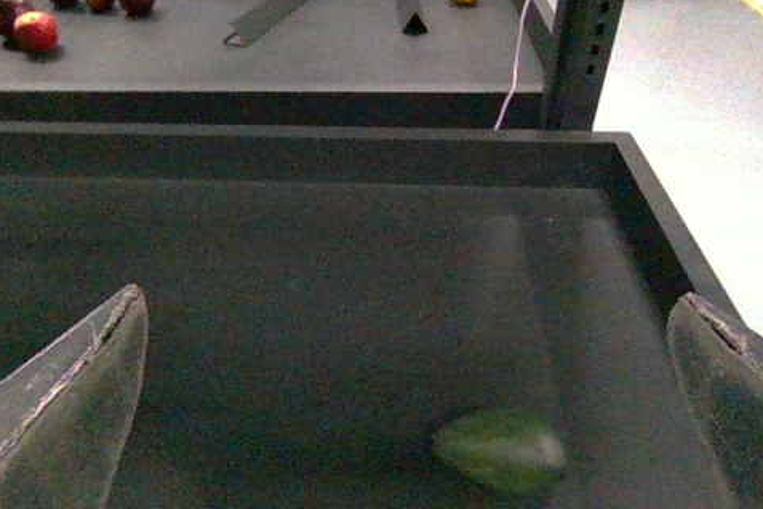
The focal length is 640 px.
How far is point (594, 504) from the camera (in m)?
0.46
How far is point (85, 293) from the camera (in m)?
0.65
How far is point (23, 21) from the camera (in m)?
1.15
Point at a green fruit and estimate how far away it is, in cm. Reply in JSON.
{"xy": [501, 447], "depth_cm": 45.8}
